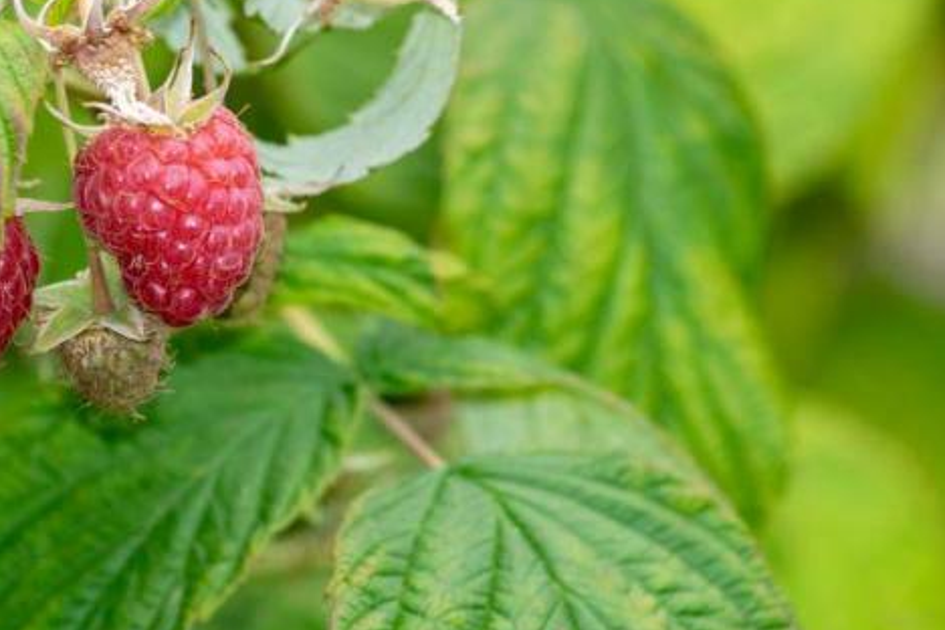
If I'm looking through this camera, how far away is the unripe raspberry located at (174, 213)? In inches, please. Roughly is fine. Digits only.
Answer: 11
